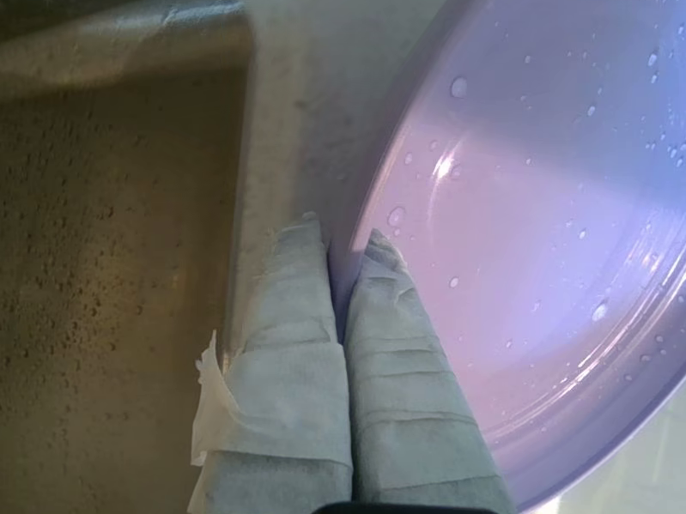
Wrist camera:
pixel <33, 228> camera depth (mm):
220
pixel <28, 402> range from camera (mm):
227
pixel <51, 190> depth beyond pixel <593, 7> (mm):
64
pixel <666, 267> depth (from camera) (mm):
226
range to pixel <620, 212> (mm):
202
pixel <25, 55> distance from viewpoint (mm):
203
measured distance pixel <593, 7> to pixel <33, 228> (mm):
214
